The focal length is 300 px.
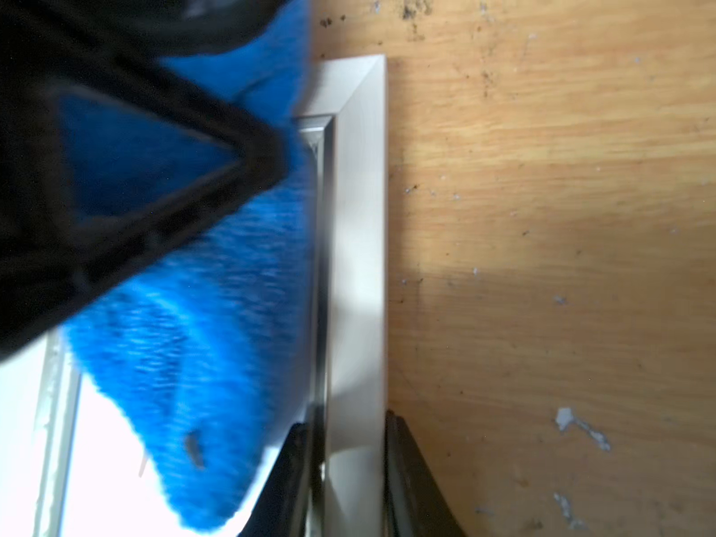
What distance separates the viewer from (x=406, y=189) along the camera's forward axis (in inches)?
4.47

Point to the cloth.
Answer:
[205, 347]

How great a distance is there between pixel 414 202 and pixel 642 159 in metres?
0.074

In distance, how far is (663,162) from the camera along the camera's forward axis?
10.7cm

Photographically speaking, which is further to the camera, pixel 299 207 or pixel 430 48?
pixel 430 48

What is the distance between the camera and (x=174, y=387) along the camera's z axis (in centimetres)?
8.5

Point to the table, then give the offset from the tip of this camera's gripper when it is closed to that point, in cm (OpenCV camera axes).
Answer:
[554,233], offset (6.9, -6.2, 1.2)

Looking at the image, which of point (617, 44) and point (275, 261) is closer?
point (275, 261)

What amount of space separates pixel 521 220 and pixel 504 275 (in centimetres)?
1.9

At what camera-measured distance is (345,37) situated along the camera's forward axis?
0.409 ft

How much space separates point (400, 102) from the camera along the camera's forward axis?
11.9cm

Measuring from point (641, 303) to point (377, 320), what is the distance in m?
0.082

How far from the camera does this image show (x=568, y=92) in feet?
0.372

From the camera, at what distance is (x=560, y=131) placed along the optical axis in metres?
0.112

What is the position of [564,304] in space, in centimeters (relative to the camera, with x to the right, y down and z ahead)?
(6.6, 1.1, 10.4)

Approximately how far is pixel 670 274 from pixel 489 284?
52mm

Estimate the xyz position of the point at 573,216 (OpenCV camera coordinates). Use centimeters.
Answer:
(7.1, -1.6, 10.7)

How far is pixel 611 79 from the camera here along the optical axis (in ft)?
0.369
